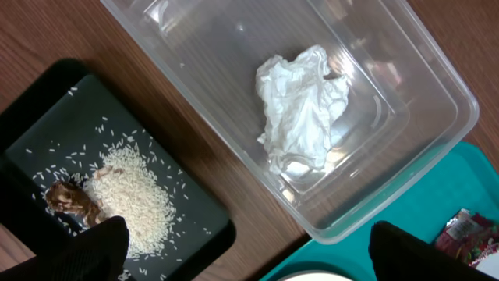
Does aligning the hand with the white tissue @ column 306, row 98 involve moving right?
yes
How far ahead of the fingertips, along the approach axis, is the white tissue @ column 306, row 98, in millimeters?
182
